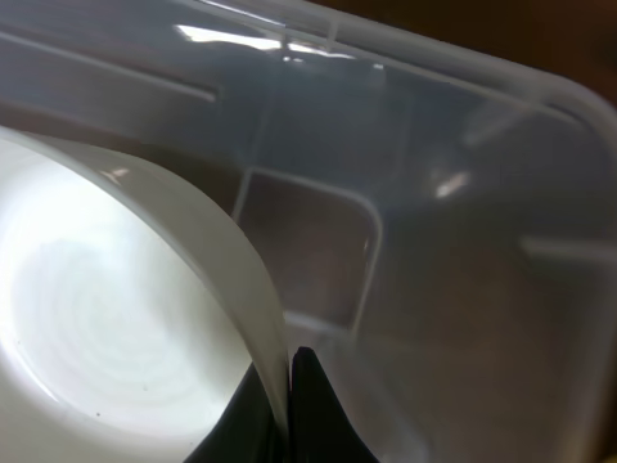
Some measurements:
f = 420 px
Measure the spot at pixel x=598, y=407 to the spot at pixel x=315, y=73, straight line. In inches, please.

9.3 inches

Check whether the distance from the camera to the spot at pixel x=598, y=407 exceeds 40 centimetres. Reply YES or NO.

NO

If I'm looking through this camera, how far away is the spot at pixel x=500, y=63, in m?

0.229 metres

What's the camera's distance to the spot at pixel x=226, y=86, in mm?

211 millimetres

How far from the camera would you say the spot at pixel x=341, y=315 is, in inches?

8.6 inches

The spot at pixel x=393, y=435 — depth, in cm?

22.3 centimetres

